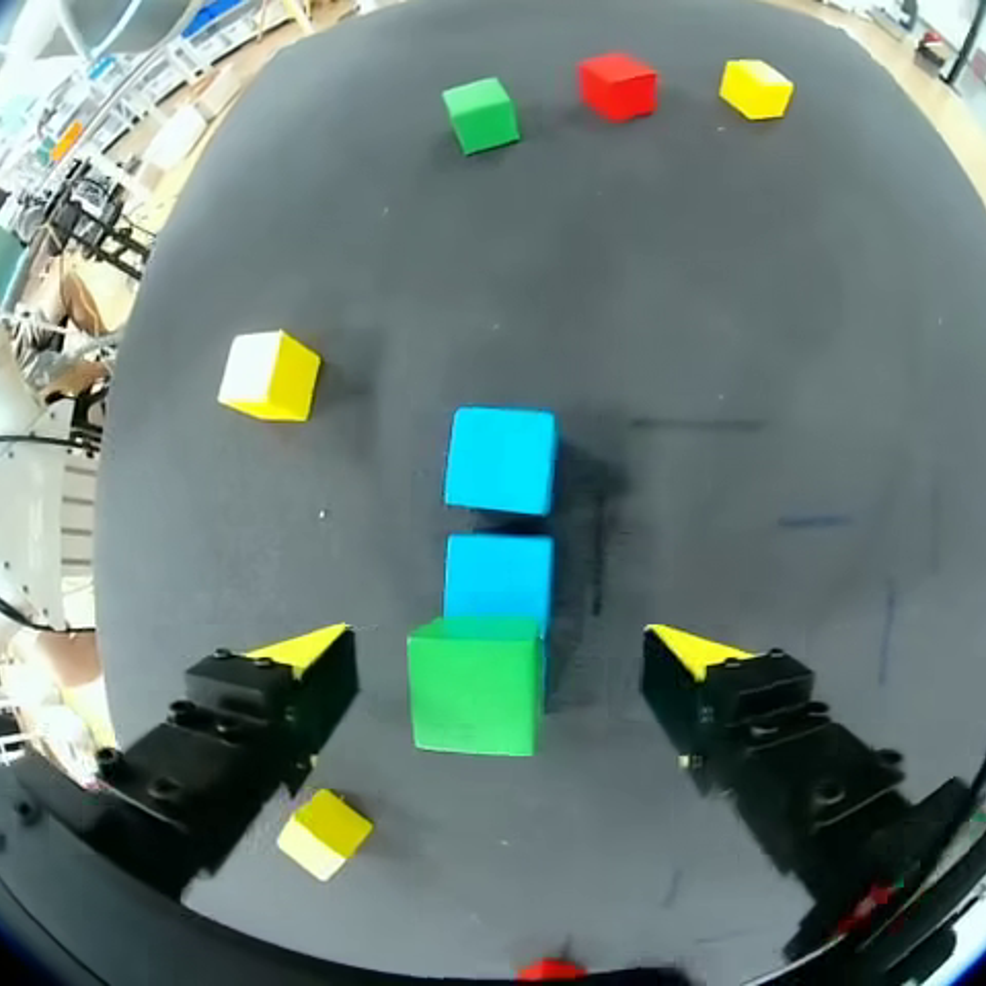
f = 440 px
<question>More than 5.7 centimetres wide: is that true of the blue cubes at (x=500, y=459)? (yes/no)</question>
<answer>No</answer>
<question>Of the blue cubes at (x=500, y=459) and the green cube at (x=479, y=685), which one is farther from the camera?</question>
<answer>blue cubes</answer>
